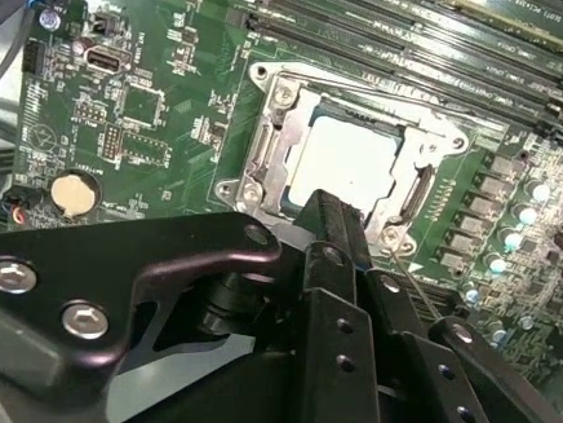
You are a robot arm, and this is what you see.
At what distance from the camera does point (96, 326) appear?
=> Roughly 7.0 centimeters
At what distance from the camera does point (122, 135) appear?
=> Roughly 23.8 centimeters
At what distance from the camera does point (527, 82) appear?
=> Roughly 22.4 centimeters
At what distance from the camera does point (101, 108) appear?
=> Roughly 23.3 centimeters
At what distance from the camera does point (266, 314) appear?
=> Roughly 11.4 centimeters
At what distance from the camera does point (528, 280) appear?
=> Roughly 26.6 centimeters
